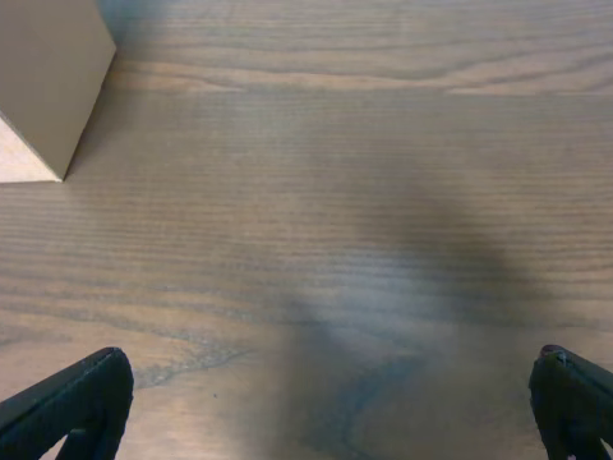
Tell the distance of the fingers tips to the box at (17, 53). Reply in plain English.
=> It's 23.5 centimetres.
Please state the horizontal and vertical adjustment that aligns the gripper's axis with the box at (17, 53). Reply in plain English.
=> The gripper should go 16.2 centimetres to the left and 6.5 centimetres up.
